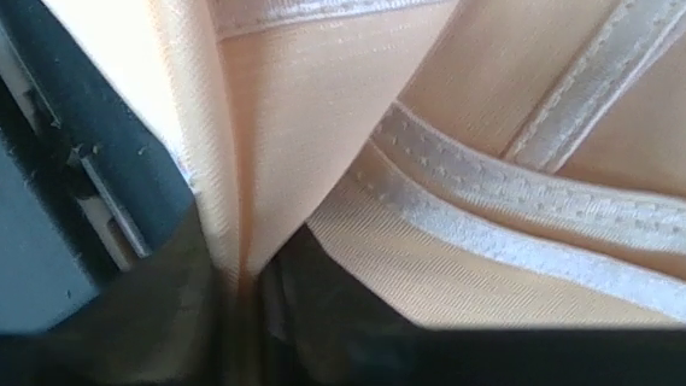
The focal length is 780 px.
Relative to the camera, pixel x=207, y=275 sits at a depth of 9.7 cm.
Relative to the camera, pixel x=546, y=258 sits at a depth of 14.8 cm.
Relative to the camera, the napkin at x=244, y=274 sits at a depth of 11.1 cm.
Relative to the camera, pixel x=465, y=11 sits at a depth of 12.6 cm.
Relative to the camera, pixel x=685, y=36 sits at a depth of 12.0 cm.
Relative to the camera, pixel x=532, y=52 sits at a depth of 12.8 cm.
Given pixel x=660, y=121 and pixel x=563, y=288, the farther one from the lens is pixel x=563, y=288.
distance from pixel x=465, y=11 to the napkin at x=244, y=274 is roughly 5.5 cm
